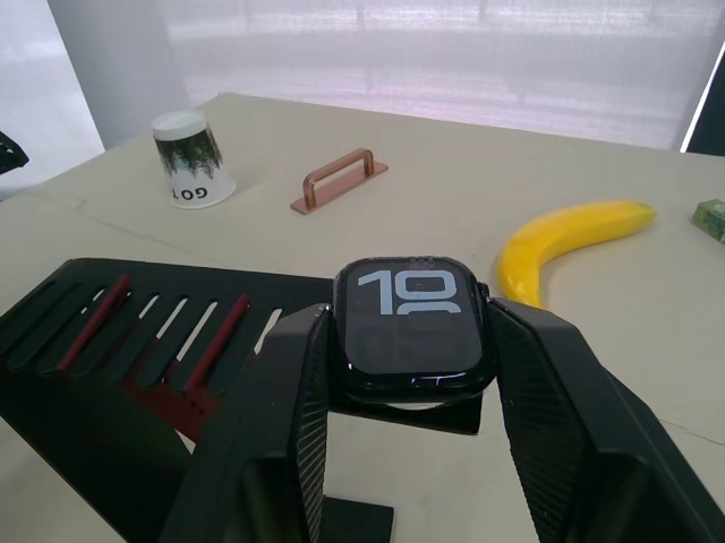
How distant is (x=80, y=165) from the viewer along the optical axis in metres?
0.623

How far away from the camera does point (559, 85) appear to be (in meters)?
0.651

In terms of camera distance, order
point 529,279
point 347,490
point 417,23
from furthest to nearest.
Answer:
point 417,23, point 529,279, point 347,490

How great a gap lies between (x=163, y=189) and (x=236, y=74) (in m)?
0.456

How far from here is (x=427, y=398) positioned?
3.46 inches

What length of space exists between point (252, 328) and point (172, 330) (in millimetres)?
27

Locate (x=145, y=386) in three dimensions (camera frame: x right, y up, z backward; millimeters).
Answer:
(-57, -31, -119)

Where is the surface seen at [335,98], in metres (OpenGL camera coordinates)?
(-0.048, 0.313, -0.830)

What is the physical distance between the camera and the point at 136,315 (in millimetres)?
134

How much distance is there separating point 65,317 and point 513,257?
0.311 m

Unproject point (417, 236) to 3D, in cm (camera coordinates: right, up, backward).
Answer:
(5.2, 3.0, -43.1)

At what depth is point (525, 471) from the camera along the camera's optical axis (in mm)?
79

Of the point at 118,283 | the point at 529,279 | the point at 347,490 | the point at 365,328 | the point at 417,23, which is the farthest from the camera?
the point at 417,23

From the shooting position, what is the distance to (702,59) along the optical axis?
1.859 ft

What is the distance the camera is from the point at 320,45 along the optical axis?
78.6 centimetres

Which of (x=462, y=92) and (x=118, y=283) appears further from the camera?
(x=462, y=92)

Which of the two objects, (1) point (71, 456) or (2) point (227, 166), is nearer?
(1) point (71, 456)

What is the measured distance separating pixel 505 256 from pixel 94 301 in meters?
0.304

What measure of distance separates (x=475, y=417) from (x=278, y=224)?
1.306 ft

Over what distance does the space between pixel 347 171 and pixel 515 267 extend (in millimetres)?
260

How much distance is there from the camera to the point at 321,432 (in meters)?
0.076

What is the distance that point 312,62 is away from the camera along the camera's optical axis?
81.2 cm

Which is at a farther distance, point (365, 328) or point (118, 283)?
point (118, 283)
